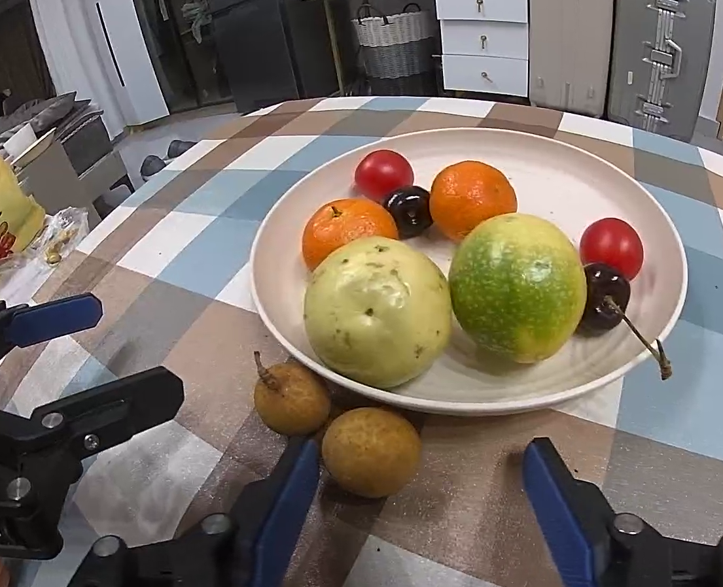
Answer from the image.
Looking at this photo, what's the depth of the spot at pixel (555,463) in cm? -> ~9 centimeters
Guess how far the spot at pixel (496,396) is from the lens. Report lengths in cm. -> ~14 centimeters
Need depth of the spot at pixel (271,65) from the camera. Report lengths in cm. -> ~215 centimeters
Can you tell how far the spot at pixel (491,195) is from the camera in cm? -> ~19 centimeters
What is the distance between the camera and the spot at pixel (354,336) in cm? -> ~13 centimeters
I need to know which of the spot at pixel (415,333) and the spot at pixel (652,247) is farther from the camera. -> the spot at pixel (652,247)
